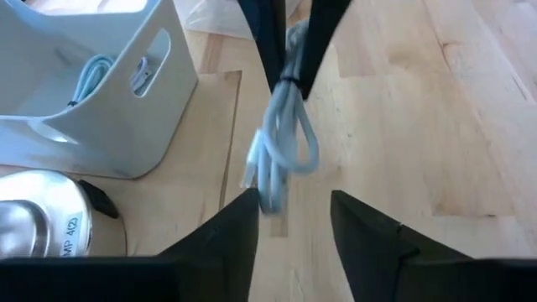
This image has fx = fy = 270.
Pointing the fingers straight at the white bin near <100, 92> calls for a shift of 100 mm to the left and 38 mm up.
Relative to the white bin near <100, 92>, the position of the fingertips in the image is lower.
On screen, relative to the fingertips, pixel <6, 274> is lower.
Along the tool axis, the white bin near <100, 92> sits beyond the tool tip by 47 mm.
